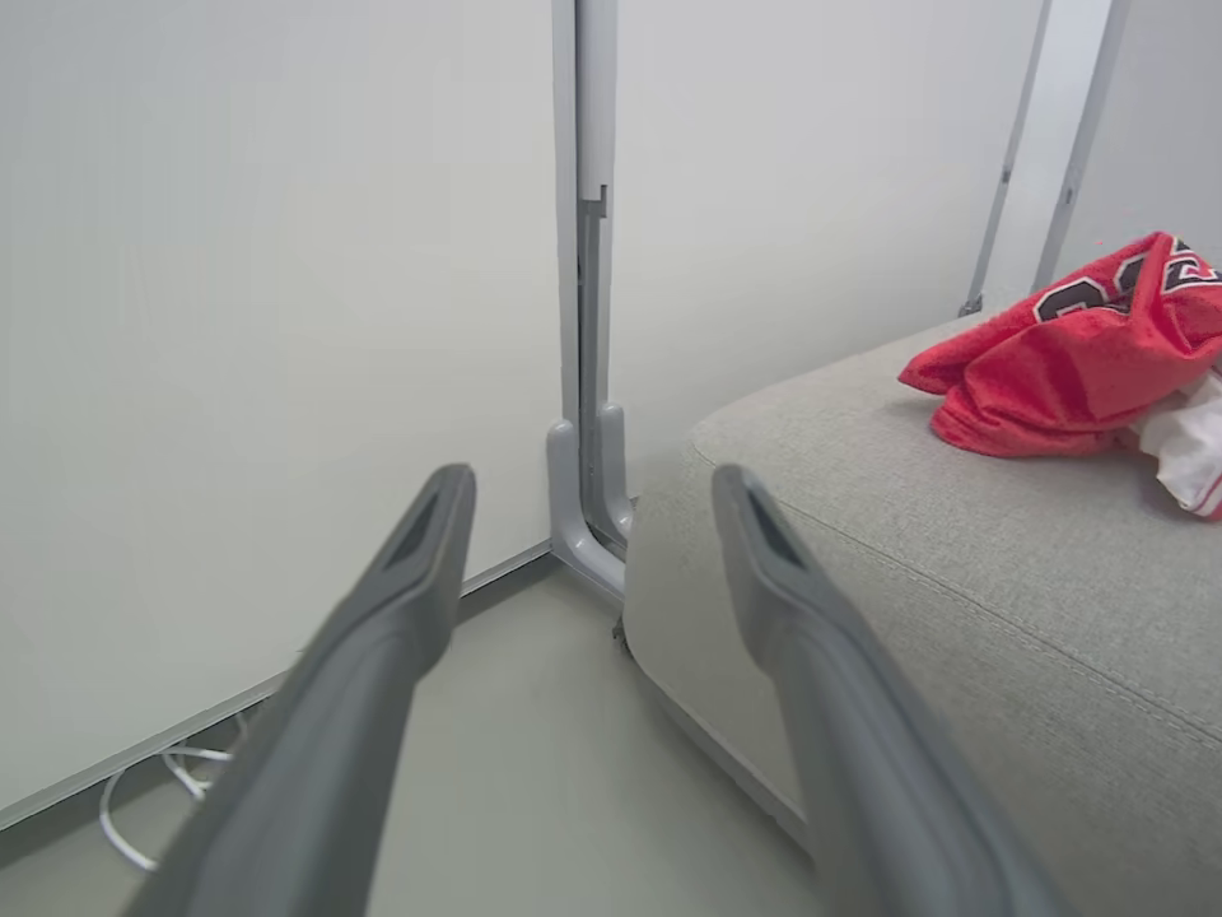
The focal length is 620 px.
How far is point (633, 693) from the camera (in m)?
0.687
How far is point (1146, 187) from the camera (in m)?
1.059
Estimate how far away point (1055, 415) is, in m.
0.386
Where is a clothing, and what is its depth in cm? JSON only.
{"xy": [1137, 358], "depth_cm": 33.6}
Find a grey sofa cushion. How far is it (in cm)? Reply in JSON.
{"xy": [1165, 660], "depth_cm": 28.0}
